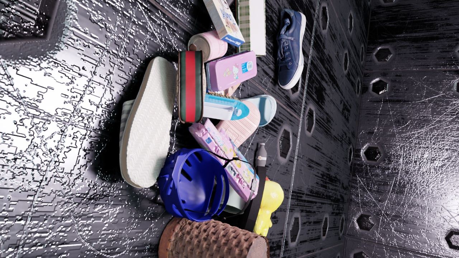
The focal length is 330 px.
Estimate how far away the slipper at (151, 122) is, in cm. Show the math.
Opposite edges: (173, 65), (129, 184)
Physical size parallel to the image plane: about 25.0 cm
Size in the image = sqrt((173 - 129)^2 + (184 - 65)^2) = 127 px
Depth = focal length * physical size / size in the image = 330 * 25.0 / 127 = 65.0 cm
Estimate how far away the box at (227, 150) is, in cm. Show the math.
Opposite edges: (198, 123), (255, 197)
Physical size parallel to the image plane: about 22.8 cm
Size in the image = sqrt((255 - 198)^2 + (197 - 123)^2) = 93 px
Depth = focal length * physical size / size in the image = 330 * 22.8 / 93 = 80.9 cm
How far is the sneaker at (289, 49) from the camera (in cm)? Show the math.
Opposite edges: (292, 10), (288, 89)
Physical size parallel to the image plane: about 28.3 cm
Size in the image = sqrt((292 - 288)^2 + (89 - 10)^2) = 79 px
Depth = focal length * physical size / size in the image = 330 * 28.3 / 79 = 118.2 cm
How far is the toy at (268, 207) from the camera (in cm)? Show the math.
Opposite edges: (276, 182), (262, 236)
Physical size parallel to the image plane: about 18.7 cm
Size in the image = sqrt((276 - 262)^2 + (236 - 182)^2) = 56 px
Depth = focal length * physical size / size in the image = 330 * 18.7 / 56 = 110.2 cm
